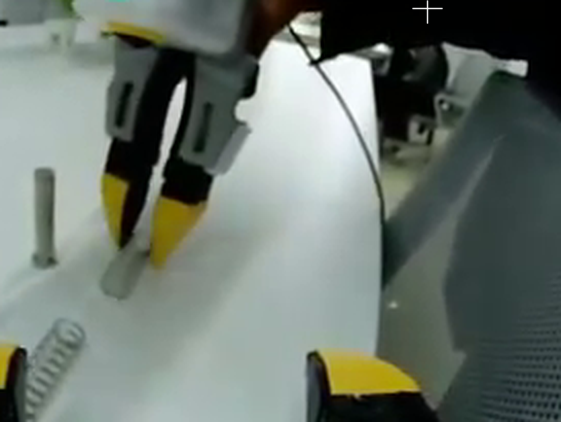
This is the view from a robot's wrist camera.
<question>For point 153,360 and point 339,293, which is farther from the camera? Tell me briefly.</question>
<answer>Point 339,293, by depth.</answer>
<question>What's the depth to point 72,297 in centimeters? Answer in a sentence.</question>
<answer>Its depth is about 21.1 cm.</answer>
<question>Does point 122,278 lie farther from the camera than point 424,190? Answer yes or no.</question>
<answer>No</answer>
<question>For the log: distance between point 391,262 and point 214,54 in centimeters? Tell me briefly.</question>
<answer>~24.7 cm</answer>
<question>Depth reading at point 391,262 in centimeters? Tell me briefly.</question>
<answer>Around 36.7 cm.</answer>
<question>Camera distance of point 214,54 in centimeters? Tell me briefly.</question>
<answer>Close to 19.0 cm.</answer>
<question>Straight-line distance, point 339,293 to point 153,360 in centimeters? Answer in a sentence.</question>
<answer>They're about 13.0 cm apart.</answer>
